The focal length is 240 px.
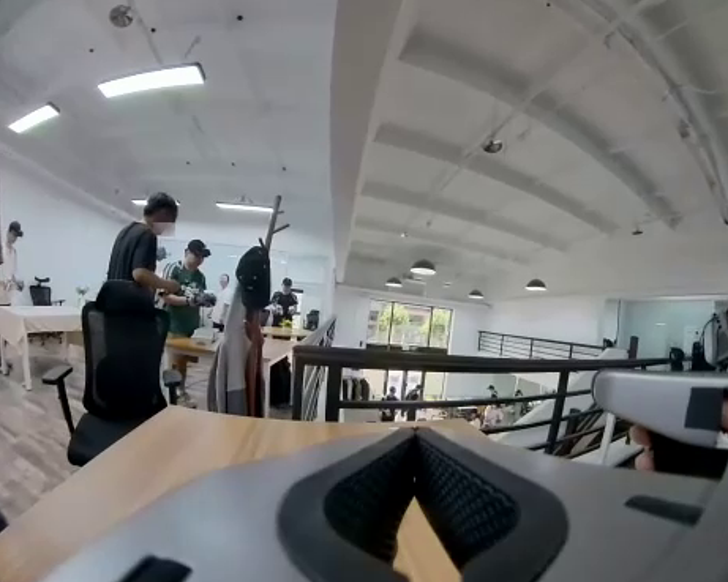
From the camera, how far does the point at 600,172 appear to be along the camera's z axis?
7.861 ft

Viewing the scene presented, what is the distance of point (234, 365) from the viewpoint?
107.9 cm

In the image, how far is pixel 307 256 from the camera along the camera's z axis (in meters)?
5.573

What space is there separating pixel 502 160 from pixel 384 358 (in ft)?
12.471

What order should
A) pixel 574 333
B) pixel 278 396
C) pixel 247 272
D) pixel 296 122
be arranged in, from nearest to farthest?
pixel 247 272 < pixel 278 396 < pixel 296 122 < pixel 574 333

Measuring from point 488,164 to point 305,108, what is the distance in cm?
281.6

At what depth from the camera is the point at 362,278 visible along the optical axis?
22.637ft

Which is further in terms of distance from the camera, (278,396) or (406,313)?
(406,313)

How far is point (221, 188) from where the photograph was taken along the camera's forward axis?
4910 mm

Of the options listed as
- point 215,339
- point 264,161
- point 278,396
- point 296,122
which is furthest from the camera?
point 264,161

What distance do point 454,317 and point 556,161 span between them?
4.819m

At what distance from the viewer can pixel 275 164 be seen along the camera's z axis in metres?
4.180

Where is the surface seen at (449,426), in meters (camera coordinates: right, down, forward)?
(0.324, 0.544, 0.811)

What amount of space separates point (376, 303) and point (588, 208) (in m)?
5.679

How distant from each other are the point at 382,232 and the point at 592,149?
475.4 centimetres

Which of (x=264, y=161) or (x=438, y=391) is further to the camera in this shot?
(x=438, y=391)

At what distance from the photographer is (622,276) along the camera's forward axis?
3.607 m

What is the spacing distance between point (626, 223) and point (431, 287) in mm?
5244

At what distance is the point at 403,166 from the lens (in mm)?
3843

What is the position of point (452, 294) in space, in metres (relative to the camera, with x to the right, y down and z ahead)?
(2.568, 0.067, 6.614)

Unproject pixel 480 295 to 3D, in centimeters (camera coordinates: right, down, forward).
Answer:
(330.8, 9.6, 622.6)

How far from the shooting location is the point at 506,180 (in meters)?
3.334

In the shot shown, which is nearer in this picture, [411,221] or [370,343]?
[411,221]
